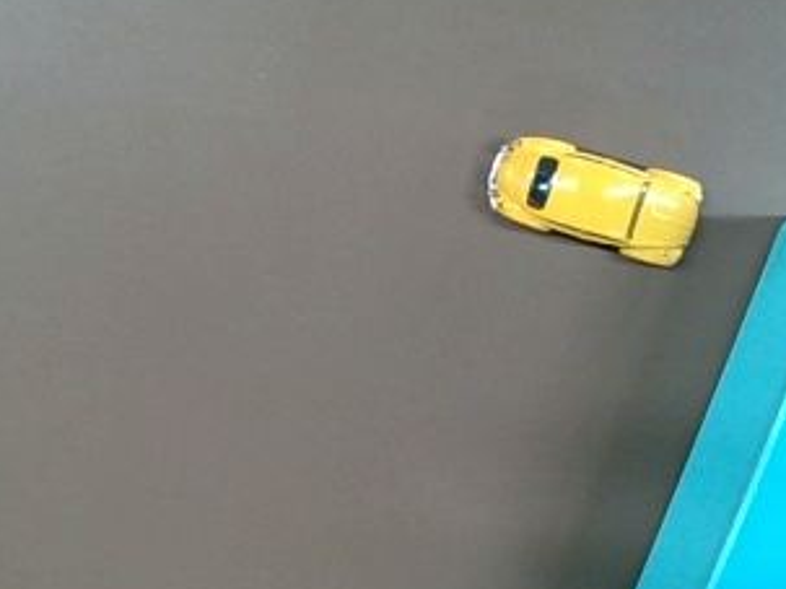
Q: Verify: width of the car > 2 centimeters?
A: yes
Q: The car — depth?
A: approx. 50.6 centimeters
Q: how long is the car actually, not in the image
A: approx. 10.7 centimeters
